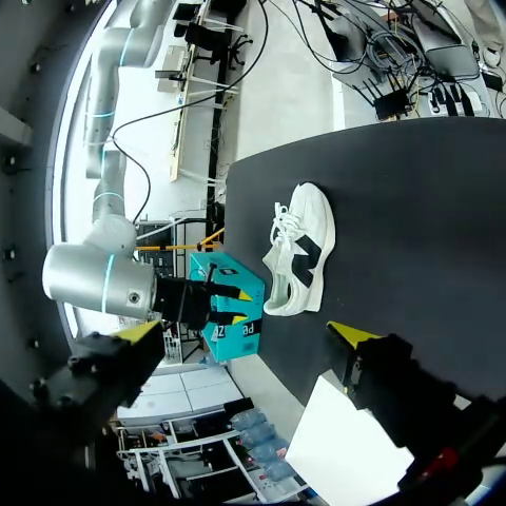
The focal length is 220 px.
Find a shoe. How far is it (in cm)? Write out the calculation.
Location: (303, 231)
Opposite edges: (272, 245), (327, 257)
Span in pixels = √((327 − 272)² + (257 − 245)²) = 56 px
Real span ≈ 11.7 cm
Distance from the camera = focal length × real span ÷ span in pixels = 220 × 11.7 ÷ 56 = 46.0 cm
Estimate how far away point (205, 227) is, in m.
3.62
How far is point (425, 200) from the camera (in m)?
0.24
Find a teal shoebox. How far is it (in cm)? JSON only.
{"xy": [237, 339], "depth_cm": 68.8}
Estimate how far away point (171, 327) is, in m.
3.25
